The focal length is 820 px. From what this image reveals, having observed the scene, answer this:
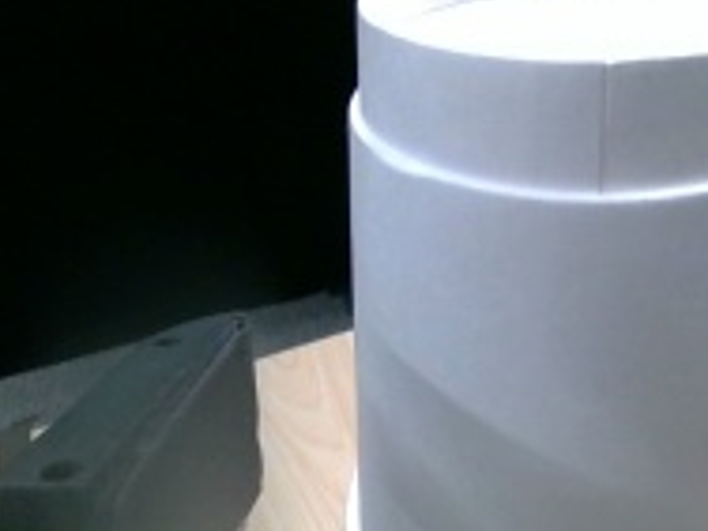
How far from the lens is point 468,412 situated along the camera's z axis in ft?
0.320

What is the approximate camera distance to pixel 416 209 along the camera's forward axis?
9.3 centimetres

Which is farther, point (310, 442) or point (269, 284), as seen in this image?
point (269, 284)

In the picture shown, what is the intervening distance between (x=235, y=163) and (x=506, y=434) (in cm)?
125.3

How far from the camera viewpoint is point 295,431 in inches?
20.70

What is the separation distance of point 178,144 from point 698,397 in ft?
4.082

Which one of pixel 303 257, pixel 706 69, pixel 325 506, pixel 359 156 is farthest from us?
pixel 303 257

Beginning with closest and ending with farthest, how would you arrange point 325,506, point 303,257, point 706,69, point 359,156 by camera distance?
point 706,69 < point 359,156 < point 325,506 < point 303,257

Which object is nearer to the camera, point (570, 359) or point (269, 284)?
point (570, 359)

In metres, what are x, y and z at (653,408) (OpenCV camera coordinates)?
(0.034, 0.016, 0.089)

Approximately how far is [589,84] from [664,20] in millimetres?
23

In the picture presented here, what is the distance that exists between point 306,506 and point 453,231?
16.02 inches

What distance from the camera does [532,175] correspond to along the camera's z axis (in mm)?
83

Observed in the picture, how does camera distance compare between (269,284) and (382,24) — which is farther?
(269,284)

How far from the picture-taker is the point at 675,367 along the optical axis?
8.7 cm

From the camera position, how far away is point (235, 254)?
1.413m

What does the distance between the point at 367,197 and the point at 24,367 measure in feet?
4.736

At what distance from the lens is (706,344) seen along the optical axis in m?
0.087

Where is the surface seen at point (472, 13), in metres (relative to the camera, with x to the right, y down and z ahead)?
(0.016, -0.033, 0.107)

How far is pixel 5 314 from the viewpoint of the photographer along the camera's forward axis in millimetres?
1363

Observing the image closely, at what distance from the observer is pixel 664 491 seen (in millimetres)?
94

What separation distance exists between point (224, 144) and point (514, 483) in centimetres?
124.0

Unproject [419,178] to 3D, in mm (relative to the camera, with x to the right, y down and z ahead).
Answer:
(8, -10, 91)
